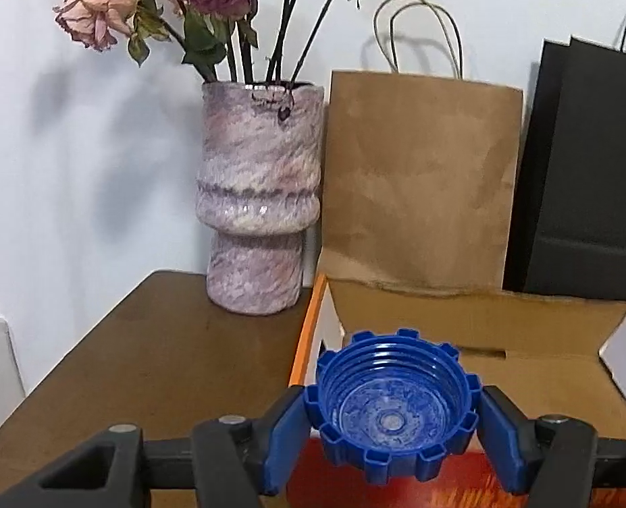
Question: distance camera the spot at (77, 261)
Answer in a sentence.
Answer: The spot at (77, 261) sits about 70.5 centimeters away.

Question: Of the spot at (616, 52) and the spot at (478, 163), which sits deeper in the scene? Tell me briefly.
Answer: The spot at (478, 163).

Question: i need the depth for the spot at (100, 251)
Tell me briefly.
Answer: Approximately 69.1 centimeters.

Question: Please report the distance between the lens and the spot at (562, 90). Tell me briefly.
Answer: Roughly 41.6 centimeters from the viewpoint.

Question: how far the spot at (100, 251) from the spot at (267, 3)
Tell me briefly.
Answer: Around 41.0 centimeters, point to point.

